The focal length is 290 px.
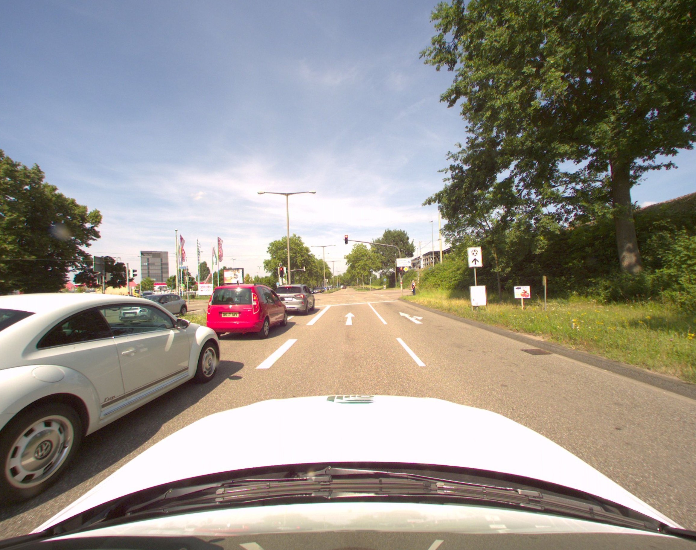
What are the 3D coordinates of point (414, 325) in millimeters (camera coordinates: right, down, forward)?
(2453, 1862, 10659)

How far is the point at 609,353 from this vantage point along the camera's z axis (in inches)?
206

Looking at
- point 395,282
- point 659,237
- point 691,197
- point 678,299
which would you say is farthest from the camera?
point 395,282

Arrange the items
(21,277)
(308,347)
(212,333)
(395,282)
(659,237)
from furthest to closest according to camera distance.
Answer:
(395,282) > (21,277) > (659,237) > (308,347) > (212,333)

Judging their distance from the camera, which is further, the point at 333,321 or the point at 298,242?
the point at 298,242

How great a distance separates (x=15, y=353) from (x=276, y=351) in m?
4.78

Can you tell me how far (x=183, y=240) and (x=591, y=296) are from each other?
192 ft

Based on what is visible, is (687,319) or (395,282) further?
(395,282)

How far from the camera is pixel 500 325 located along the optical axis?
9.08 metres

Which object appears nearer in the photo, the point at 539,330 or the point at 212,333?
the point at 212,333

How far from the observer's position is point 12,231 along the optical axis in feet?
122

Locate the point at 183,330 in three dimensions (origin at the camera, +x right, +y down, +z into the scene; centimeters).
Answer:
(-237, 80, 415)

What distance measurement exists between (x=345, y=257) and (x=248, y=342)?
235ft

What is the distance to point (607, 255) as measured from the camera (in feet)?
52.8

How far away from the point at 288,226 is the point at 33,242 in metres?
41.0

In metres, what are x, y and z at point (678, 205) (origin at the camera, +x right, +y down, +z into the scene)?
(19.97, -4.10, 17.82)

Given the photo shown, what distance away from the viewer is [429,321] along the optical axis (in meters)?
11.5

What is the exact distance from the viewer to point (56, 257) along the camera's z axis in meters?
45.5

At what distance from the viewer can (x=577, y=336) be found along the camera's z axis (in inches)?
249

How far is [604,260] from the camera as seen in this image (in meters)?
16.3

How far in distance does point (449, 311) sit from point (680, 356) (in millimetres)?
9604

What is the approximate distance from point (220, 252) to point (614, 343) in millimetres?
59882

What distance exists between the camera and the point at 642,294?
37.6ft
